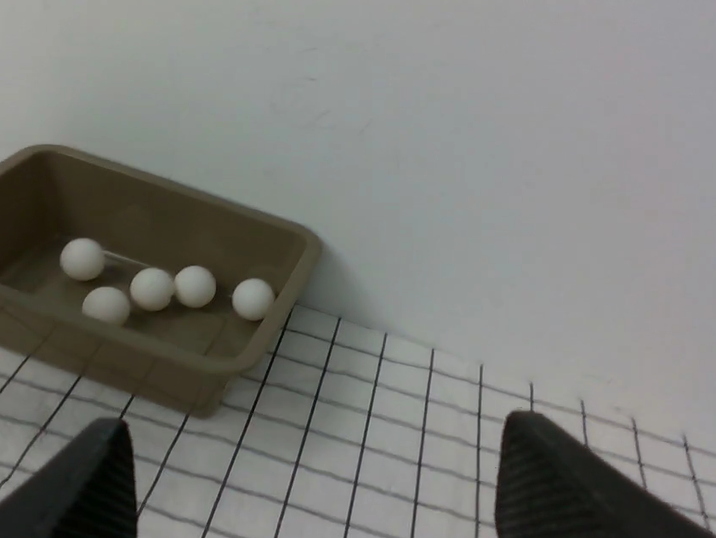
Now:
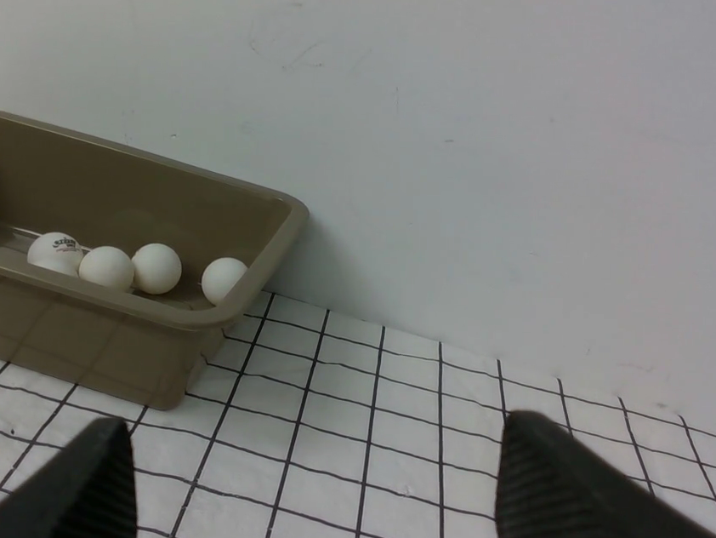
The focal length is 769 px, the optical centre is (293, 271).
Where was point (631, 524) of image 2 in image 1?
on the gripper
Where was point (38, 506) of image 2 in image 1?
on the gripper
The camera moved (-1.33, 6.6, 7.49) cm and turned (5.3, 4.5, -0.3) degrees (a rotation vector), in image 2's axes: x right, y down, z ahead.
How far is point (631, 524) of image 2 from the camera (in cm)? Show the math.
Match in image 1: it moves with the camera, so can't triangulate
Depth ≈ 8.3 cm
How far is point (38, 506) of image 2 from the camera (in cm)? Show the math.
Match in image 1: it moves with the camera, so can't triangulate
Depth ≈ 8.8 cm
